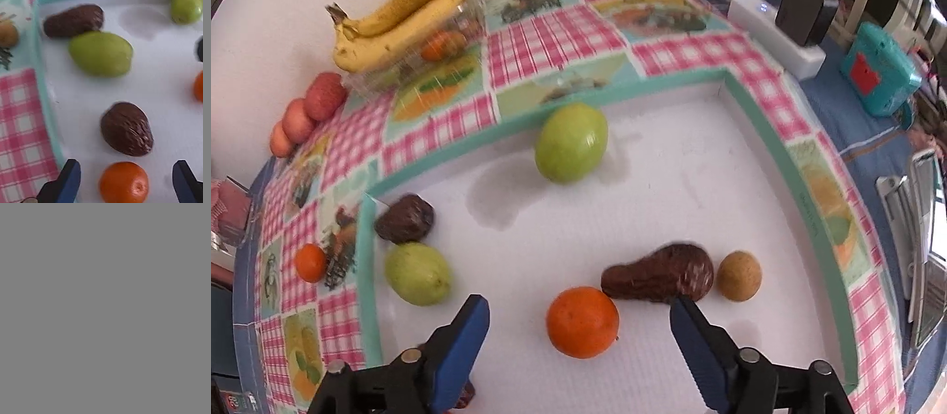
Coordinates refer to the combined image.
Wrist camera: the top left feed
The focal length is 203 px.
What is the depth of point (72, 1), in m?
0.18
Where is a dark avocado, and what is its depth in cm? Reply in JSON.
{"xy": [126, 129], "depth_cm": 14.2}
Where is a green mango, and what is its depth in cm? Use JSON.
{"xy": [100, 53], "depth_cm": 14.9}
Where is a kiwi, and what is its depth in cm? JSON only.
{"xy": [6, 34], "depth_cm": 15.7}
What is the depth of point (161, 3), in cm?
22.2
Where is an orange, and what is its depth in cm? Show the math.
Location: (124, 185)
Opposite edges: (98, 186), (149, 186)
Size in the image = 149 - 98 = 51 px
Actual size ≈ 3.5 cm
Depth = focal length · actual size / size in the image = 203 · 3.5 / 51 = 13.9 cm
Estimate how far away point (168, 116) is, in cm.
18.2
